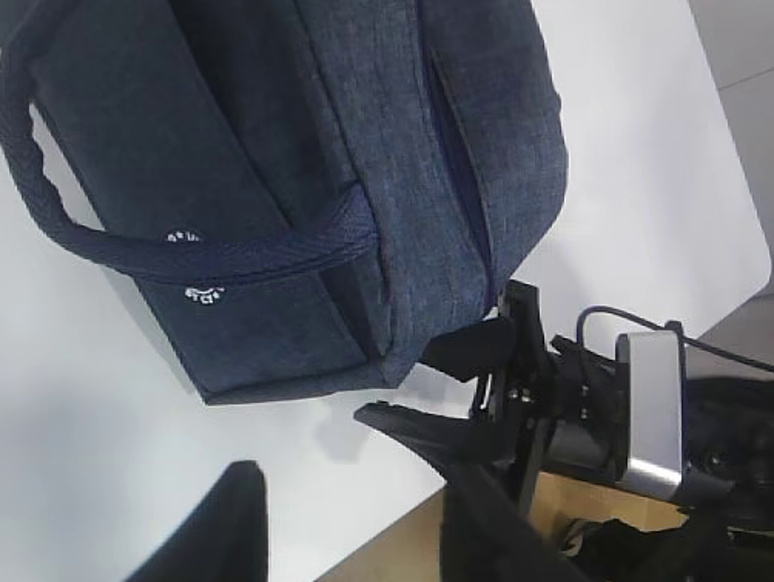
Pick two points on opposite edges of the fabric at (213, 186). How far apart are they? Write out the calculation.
Physical size ≈ 19.5 cm
Endpoints: (19, 186), (563, 186)
Size in pixels = 563 - 19 = 544 px
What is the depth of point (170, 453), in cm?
37.0
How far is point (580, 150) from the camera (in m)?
0.596
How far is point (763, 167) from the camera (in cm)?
106.4
